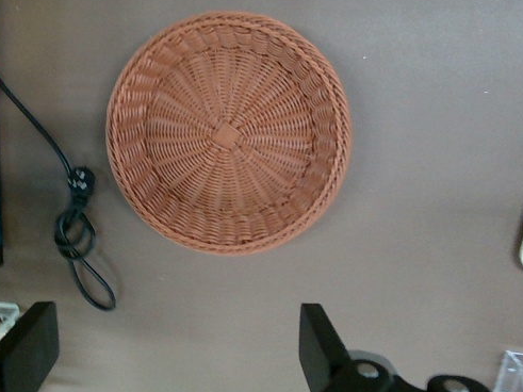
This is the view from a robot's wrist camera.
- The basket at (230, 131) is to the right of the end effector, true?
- Yes
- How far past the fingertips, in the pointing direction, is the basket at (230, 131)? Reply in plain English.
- 14.8 inches forward.
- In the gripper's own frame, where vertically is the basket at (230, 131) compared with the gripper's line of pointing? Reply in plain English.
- 1.9 inches up relative to the gripper axis.
